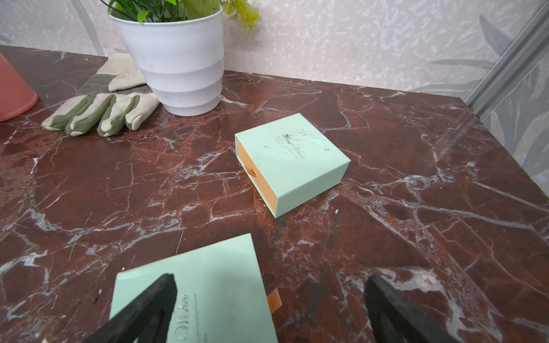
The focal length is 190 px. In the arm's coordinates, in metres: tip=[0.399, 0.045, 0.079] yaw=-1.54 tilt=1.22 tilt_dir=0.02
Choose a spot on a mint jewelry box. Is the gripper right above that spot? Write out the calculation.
Mint jewelry box: pixel (294, 165)
Spot straight below the gripper: (268, 300)
Error right in the picture ≈ 0.025 m
Error up in the picture ≈ 0.109 m
Picture right, in the arm's axes = (cos(yaw), sin(yaw)) = (cos(-1.54), sin(-1.54)) = (0.031, -1.000)
Picture up, in the arm's axes = (-sin(yaw), cos(yaw)) = (1.000, 0.031)
Move = error right · picture right + error up · picture up = 0.025 · (0.031, -1.000) + 0.109 · (1.000, 0.031) = (0.110, -0.022) m
Goal = tip + move = (0.399, 0.045) + (0.110, -0.022) = (0.509, 0.023) m
Length of the move = √(0.110² + (-0.022)²) = 0.112 m
Lined up (within 0.02 m)? 0.112 ≥ 0.02, so no
